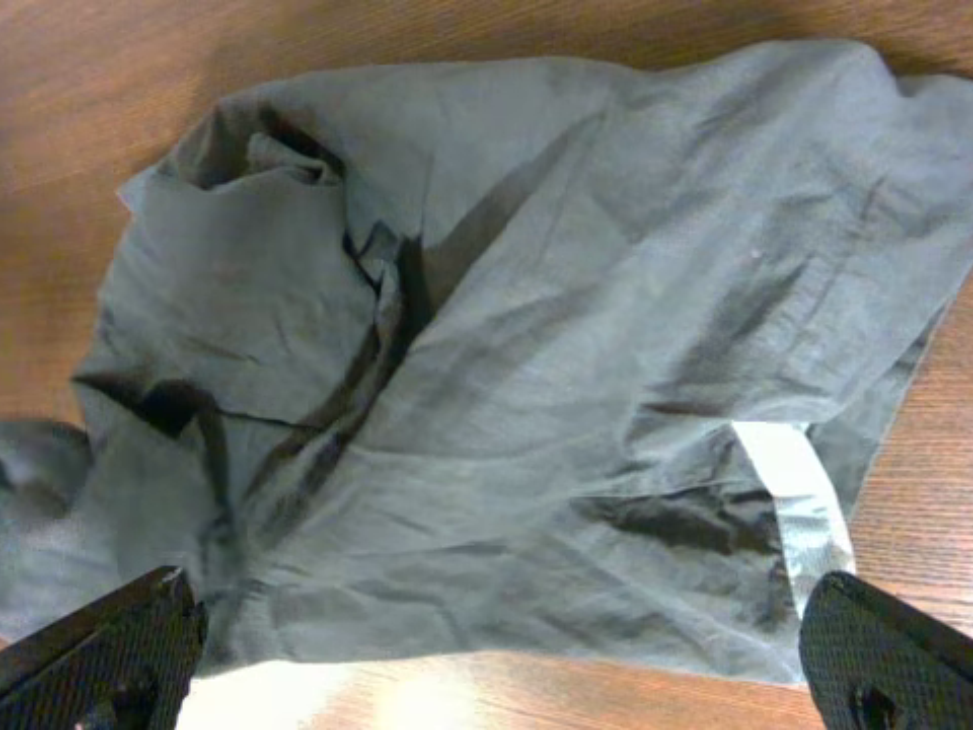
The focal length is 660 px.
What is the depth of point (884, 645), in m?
0.076
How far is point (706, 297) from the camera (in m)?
0.221
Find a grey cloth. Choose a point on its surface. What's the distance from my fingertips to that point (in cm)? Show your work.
Where the fingertips would meet: at (499, 604), depth ≈ 9.5 cm
Grey cloth: at (716, 274), depth ≈ 21.7 cm
Forward = object depth − fingertip depth = 21.7 − 9.5 = 12.2 cm
Right of the fingertips ≈ 7.1 cm
Down from the fingertips ≈ -6.4 cm
Distance = √(forward² + right² + down²) = √(12.2² + 7.1² + (-6.4)²) = 15.5 cm
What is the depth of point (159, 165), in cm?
40.7
